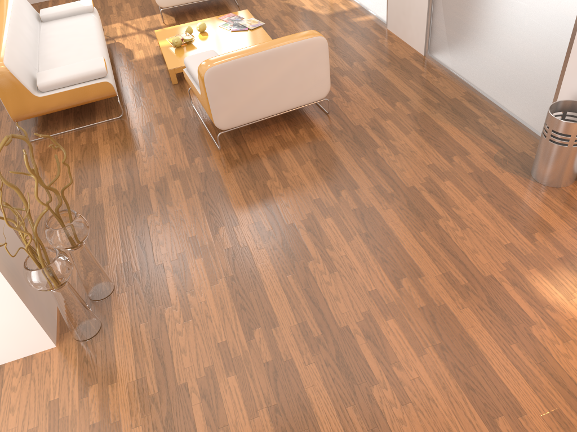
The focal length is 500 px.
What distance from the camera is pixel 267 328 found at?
8.07 feet

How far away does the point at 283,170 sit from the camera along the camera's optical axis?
3396 mm

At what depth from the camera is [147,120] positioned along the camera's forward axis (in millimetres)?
4099

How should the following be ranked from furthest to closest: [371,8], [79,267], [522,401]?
1. [371,8]
2. [79,267]
3. [522,401]

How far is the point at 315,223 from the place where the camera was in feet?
9.78

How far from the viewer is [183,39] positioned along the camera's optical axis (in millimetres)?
4739

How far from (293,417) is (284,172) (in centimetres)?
171

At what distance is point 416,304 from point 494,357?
0.42 metres

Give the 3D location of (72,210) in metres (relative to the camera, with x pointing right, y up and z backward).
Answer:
(-1.05, 0.03, -2.44)

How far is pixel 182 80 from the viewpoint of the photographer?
4.56 m

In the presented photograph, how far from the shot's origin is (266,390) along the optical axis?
2.22 m

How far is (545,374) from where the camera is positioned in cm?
213

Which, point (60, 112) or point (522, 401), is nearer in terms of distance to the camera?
point (522, 401)

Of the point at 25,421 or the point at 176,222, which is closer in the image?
the point at 25,421

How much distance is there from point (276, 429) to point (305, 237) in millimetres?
1129

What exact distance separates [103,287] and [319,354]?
3.98 ft

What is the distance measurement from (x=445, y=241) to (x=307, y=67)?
1.57 meters

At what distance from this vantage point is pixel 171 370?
7.69 feet

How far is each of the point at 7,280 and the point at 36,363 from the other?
0.52m

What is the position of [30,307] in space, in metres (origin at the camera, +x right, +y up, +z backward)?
(-1.21, -0.43, -2.33)

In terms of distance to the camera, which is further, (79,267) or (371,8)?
(371,8)

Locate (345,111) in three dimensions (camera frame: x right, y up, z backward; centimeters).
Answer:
(44, 81, -387)

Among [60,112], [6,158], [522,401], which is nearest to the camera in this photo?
[522,401]
